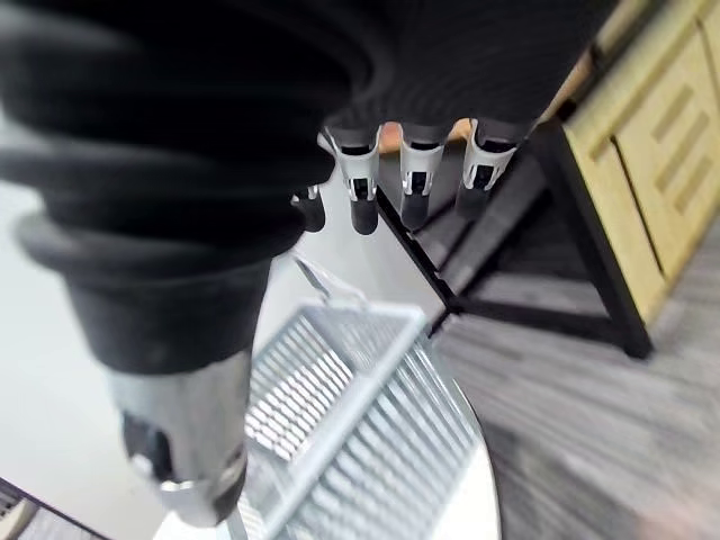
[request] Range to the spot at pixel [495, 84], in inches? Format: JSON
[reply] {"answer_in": 2.9}
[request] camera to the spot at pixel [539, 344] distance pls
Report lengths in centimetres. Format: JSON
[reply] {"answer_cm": 80.5}
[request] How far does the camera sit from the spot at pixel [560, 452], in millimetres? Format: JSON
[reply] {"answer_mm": 632}
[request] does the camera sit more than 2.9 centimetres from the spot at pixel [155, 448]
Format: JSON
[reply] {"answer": true}
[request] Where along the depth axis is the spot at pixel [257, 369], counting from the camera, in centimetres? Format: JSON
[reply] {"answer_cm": 59.1}
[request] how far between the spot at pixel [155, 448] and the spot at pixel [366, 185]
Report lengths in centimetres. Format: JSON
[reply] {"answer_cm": 13.8}
